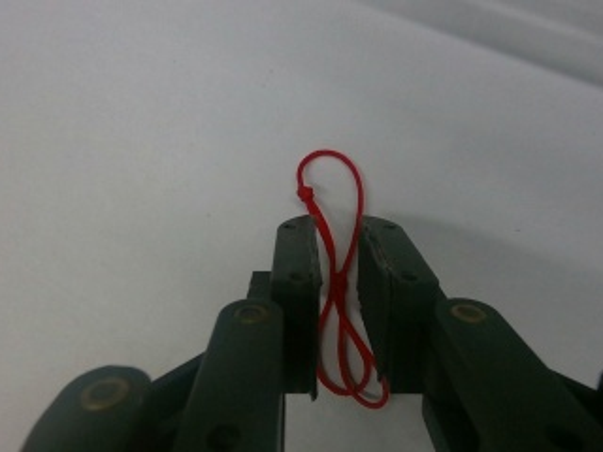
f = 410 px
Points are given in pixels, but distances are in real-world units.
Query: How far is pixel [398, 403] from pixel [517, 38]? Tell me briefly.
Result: Pixel [517, 38] lies at a distance from pixel [398, 403] of about 9.9cm.
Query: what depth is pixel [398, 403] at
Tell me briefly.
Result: The range from the camera to pixel [398, 403] is 10.9cm.
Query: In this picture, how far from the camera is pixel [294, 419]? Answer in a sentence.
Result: From where the picture was taken, pixel [294, 419] is about 11.5cm away.
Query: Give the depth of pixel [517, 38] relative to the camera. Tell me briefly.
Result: Pixel [517, 38] has a depth from the camera of 10.3cm.
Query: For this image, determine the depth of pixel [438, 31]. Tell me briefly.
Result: The z-distance from the camera to pixel [438, 31] is 10.7cm.
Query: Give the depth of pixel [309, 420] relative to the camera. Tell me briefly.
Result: The picture puts pixel [309, 420] at a depth of 11.5cm.
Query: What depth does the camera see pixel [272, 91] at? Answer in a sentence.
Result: From where the picture was taken, pixel [272, 91] is about 11.7cm away.
